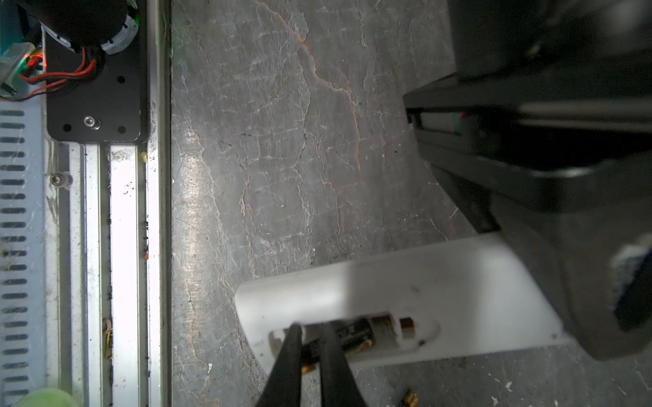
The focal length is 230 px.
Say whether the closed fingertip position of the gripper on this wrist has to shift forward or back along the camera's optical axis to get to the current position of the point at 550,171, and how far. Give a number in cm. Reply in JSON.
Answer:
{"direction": "back", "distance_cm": 4.8}

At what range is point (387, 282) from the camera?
8.6 cm

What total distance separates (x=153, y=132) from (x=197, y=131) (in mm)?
38

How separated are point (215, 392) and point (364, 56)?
1.143ft

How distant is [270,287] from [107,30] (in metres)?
0.232

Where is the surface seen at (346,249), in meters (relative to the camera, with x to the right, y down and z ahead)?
(0.036, 0.044, 0.238)

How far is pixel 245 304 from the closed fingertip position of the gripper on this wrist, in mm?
29

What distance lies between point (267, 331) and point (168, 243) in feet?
0.536

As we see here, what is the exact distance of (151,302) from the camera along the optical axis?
0.209 m

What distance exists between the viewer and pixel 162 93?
0.210 metres

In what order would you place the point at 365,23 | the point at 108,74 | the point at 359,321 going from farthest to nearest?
the point at 365,23 → the point at 108,74 → the point at 359,321

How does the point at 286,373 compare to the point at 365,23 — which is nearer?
the point at 286,373

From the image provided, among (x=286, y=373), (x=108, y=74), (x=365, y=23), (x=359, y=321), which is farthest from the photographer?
(x=365, y=23)

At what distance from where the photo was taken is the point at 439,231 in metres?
0.255

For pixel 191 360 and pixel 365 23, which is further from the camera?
pixel 365 23

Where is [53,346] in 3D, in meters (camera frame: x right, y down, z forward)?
(-0.218, 0.113, 0.193)

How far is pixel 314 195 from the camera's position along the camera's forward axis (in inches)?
9.14

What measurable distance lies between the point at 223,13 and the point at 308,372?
0.912 feet

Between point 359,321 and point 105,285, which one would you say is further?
point 105,285

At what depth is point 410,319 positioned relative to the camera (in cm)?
8.9

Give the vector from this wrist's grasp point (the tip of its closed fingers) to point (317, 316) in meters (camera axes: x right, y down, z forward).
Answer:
(0.003, -0.008, -0.003)

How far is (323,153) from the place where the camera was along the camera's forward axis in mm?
234

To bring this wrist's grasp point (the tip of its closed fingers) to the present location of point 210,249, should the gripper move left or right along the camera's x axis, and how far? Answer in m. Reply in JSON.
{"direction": "left", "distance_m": 0.095}

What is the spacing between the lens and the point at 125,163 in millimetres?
204

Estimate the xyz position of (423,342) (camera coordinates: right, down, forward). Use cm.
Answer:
(4.5, 5.2, 9.2)

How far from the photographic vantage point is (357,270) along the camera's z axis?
9.2 cm

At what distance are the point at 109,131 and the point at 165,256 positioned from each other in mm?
111
